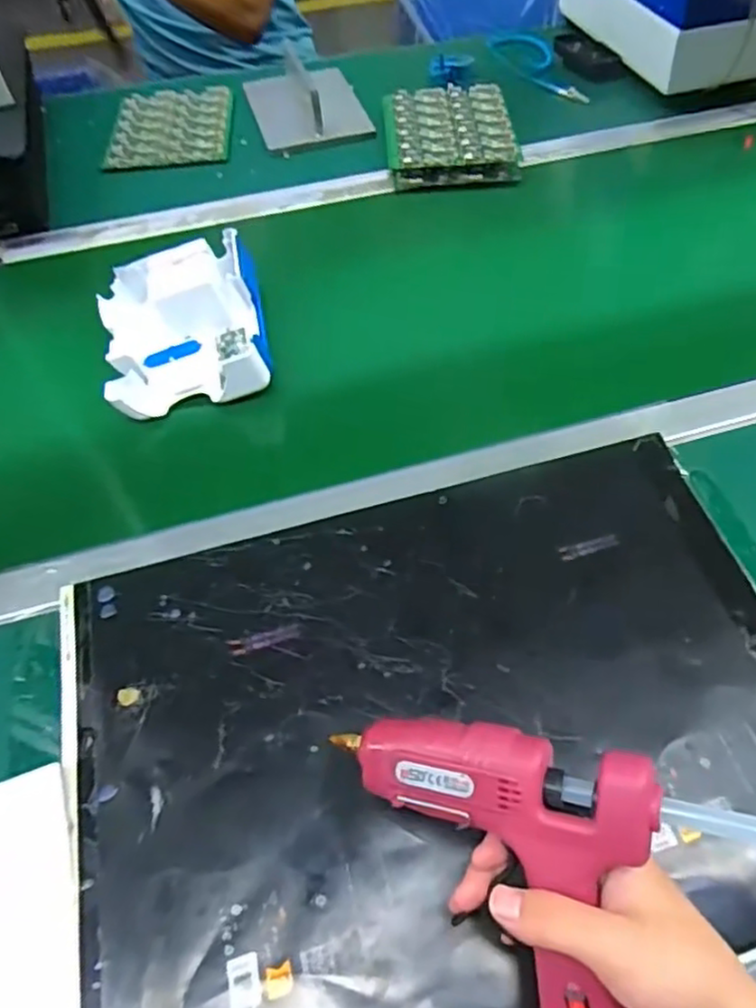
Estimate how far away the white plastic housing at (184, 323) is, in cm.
62.1
